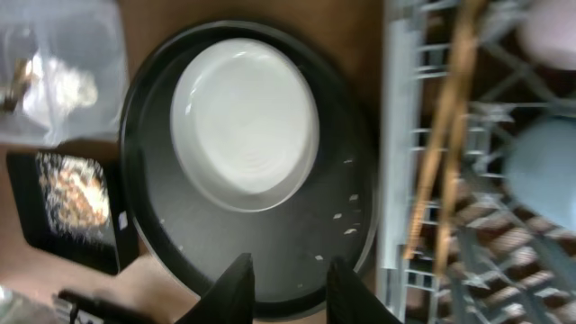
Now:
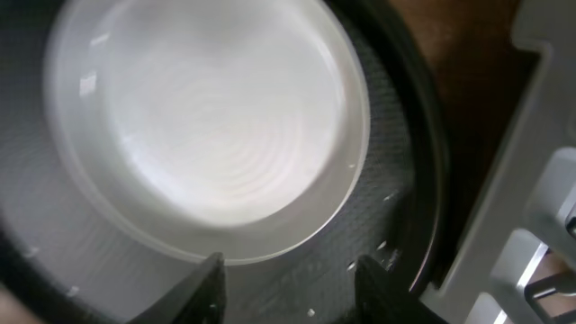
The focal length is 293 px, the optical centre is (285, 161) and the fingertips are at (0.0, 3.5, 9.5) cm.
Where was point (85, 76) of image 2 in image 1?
[187, 106]
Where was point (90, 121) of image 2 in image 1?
[188, 129]
